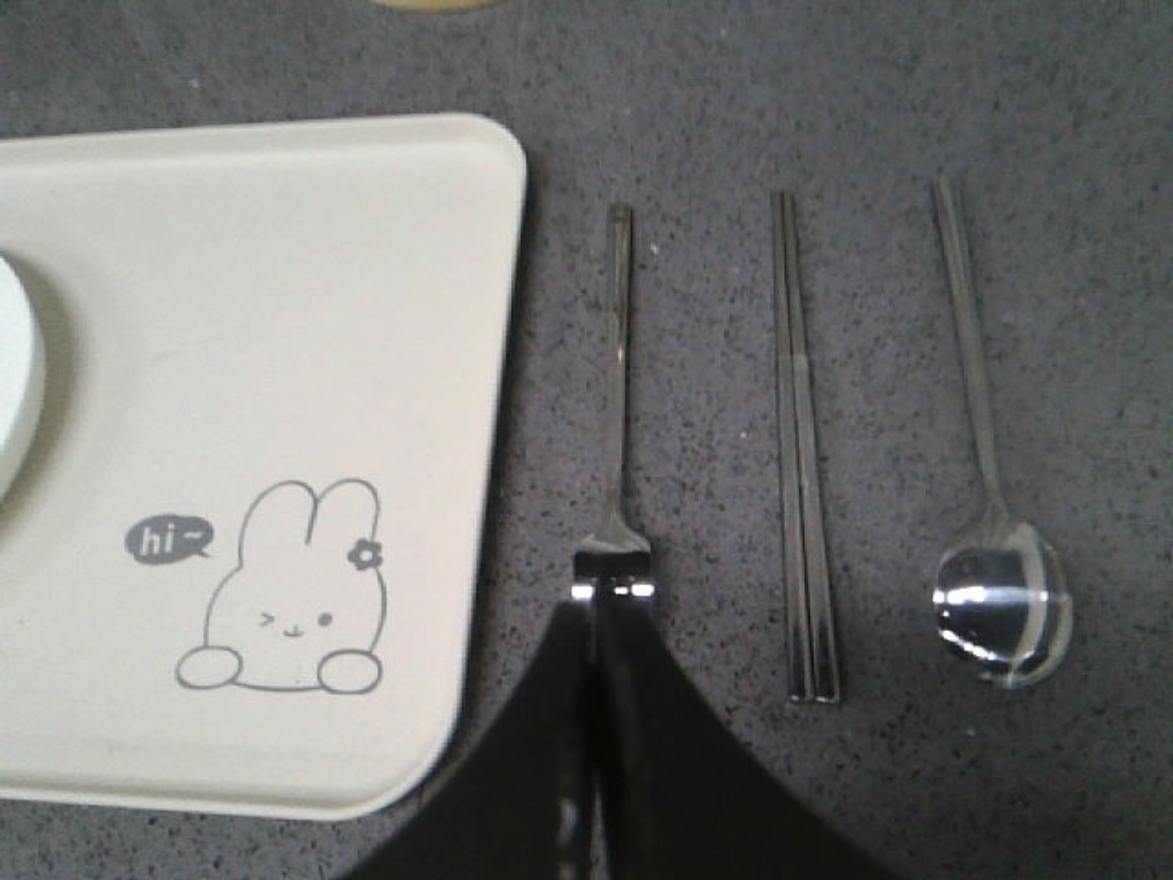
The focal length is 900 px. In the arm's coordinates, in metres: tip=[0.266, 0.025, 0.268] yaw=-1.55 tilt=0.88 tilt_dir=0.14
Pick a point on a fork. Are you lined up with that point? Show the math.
Fork: at (613, 558)
Spot straight below the gripper: (686, 807)
Error right in the image ~ -0.018 m
Error up in the image ~ 0.072 m
Image right, in the arm's axes = (cos(yaw), sin(yaw)) = (cos(-1.55), sin(-1.55)) = (0.021, -1.000)
Image up, in the arm's axes = (-sin(yaw), cos(yaw)) = (1.000, 0.021)
Move = error right * image right + error up * image up = -0.018 * (0.021, -1.000) + 0.072 * (1.000, 0.021) = (0.072, 0.020) m
Target = tip + move = (0.266, 0.025) + (0.072, 0.020) = (0.338, 0.045) m
Length of the move = sqrt(0.072**2 + 0.020**2) = 0.075 m
Lined up (within 0.02 m)? 0.075 >= 0.02, so no
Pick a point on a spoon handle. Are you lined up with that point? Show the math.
Spoon handle: at (950, 220)
Spot straight below the gripper: (686, 807)
Error right in the image ~ 0.106 m
Error up in the image ~ 0.190 m
Image right, in the arm's axes = (cos(yaw), sin(yaw)) = (cos(-1.55), sin(-1.55)) = (0.021, -1.000)
Image up, in the arm's axes = (-sin(yaw), cos(yaw)) = (1.000, 0.021)
Move = error right * image right + error up * image up = 0.106 * (0.021, -1.000) + 0.190 * (1.000, 0.021) = (0.192, -0.102) m
Target = tip + move = (0.266, 0.025) + (0.192, -0.102) = (0.458, -0.077) m
Length of the move = sqrt(0.192**2 + (-0.102)**2) = 0.217 m
Lined up (within 0.02 m)? 0.217 >= 0.02, so no
